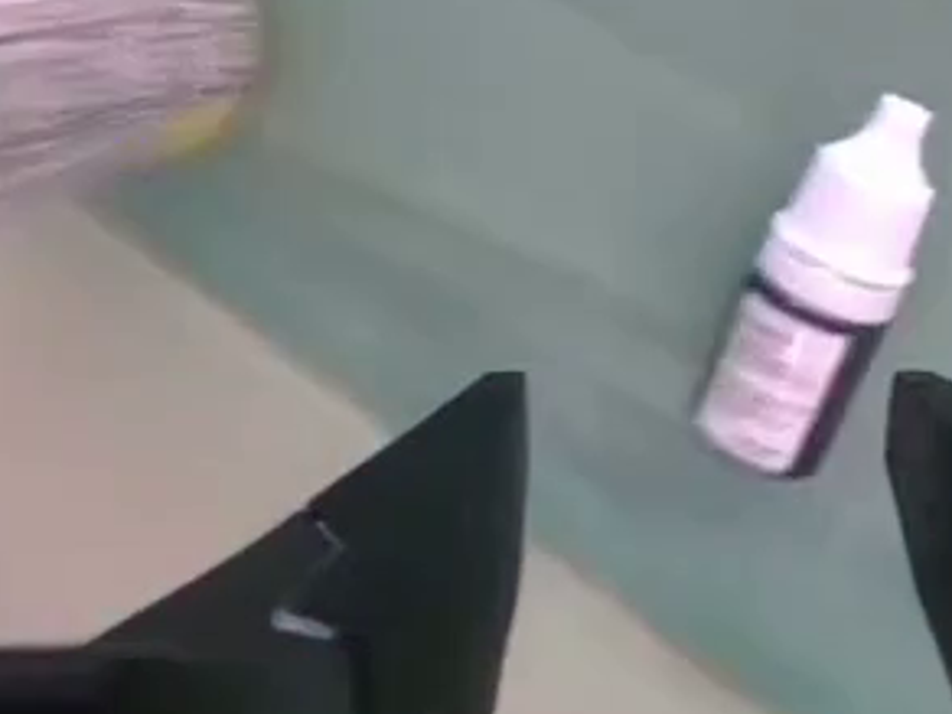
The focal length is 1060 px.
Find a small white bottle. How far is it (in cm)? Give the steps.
Pixel: (806, 298)
Endpoints: (736, 461), (915, 103)
Apparent span = sqrt((915 - 736)^2 + (461 - 103)^2) = 400 px
True span ≈ 5.1 cm
Distance = focal length * true span / apparent span = 1060 * 5.1 / 400 = 13.5 cm
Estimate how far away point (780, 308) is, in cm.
13.0
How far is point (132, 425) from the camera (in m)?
0.18
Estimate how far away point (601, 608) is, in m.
0.17
